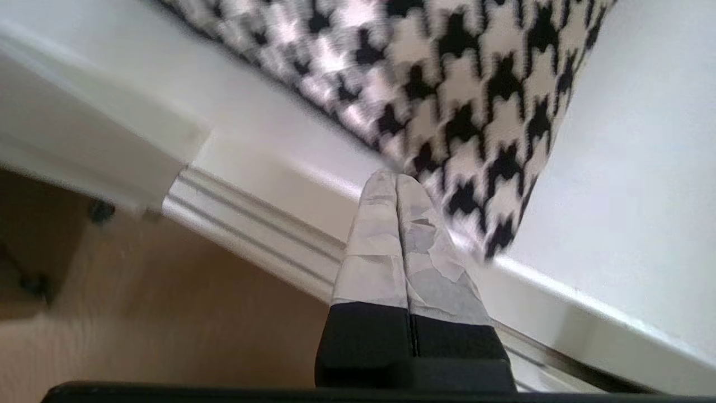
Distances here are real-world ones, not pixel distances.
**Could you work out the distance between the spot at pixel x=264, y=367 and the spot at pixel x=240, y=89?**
around 61.2 centimetres

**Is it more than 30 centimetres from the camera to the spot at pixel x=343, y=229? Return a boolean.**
true

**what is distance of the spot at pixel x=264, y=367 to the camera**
around 68.1 centimetres

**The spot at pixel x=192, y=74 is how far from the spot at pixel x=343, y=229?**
around 44.7 centimetres

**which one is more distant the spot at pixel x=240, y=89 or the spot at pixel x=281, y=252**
the spot at pixel x=281, y=252

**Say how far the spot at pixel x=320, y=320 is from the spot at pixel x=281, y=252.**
around 15.3 centimetres

